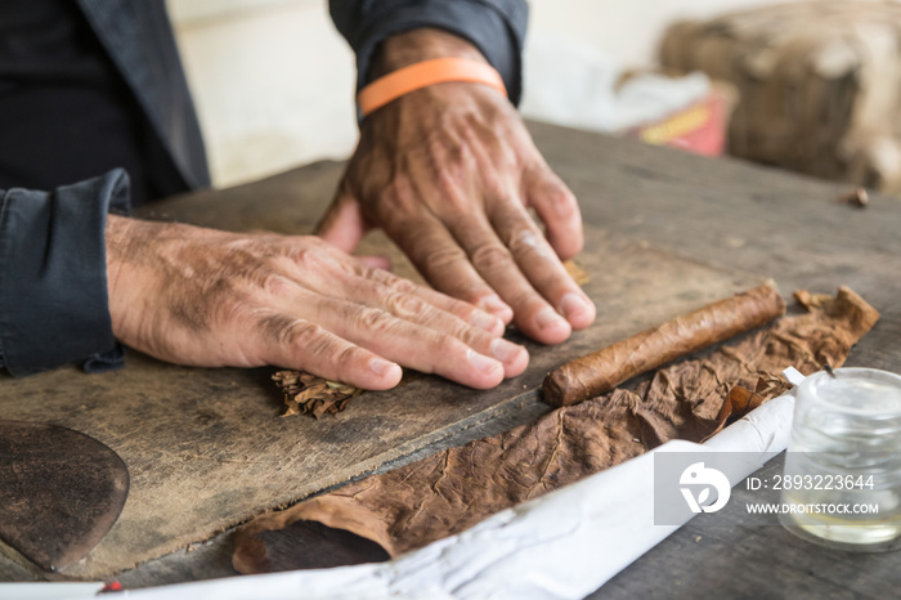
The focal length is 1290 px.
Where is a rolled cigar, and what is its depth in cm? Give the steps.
Location: (662, 344)
Edges: (546, 393), (780, 298)
Size in pixels = sqrt((780 - 546)^2 + (393 - 298)^2) = 253 px
True size ≈ 10.8 cm
Depth = focal length * true size / size in pixels = 1290 * 10.8 / 253 = 55.1 cm
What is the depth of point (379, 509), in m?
0.48
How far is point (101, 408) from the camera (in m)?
0.55
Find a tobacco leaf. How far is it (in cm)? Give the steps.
Location: (573, 437)
Edges: (238, 565), (877, 318)
Size in pixels = sqrt((877 - 238)^2 + (565 - 318)^2) = 685 px
True size ≈ 27.0 cm
Depth = focal length * true size / size in pixels = 1290 * 27.0 / 685 = 50.8 cm
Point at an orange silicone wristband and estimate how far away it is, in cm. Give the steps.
Location: (425, 79)
Edges: (357, 94), (492, 67)
Size in pixels = sqrt((492 - 357)^2 + (94 - 67)^2) = 138 px
True size ≈ 7.5 cm
Depth = focal length * true size / size in pixels = 1290 * 7.5 / 138 = 70.1 cm
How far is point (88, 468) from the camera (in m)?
0.51
